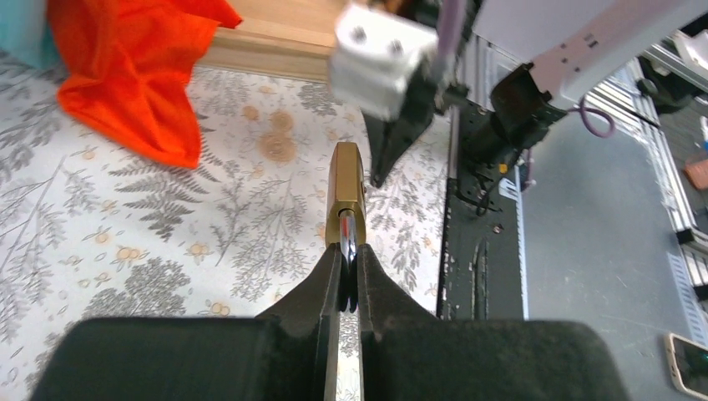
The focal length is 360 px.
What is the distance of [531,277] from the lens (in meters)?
0.492

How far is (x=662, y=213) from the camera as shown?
0.700 metres

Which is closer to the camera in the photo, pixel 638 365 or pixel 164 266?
pixel 164 266

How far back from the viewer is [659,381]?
49.9 cm

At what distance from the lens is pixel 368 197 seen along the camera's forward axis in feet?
1.483

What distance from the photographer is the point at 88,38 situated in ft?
1.086

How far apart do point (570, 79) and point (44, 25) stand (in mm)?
532

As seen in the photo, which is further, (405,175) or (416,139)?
(405,175)

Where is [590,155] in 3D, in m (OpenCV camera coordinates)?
(0.457, -0.094, 0.692)

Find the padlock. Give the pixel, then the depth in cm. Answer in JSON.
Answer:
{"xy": [345, 190], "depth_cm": 14.6}

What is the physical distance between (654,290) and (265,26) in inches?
29.12

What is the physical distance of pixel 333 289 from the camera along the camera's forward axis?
0.313 ft

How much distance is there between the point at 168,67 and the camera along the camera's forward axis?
0.406m

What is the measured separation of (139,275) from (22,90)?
0.730 feet

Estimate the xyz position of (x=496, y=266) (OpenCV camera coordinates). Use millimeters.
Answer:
(187, 83, 476)

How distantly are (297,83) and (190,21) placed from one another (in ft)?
0.482

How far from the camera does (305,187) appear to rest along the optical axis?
424mm
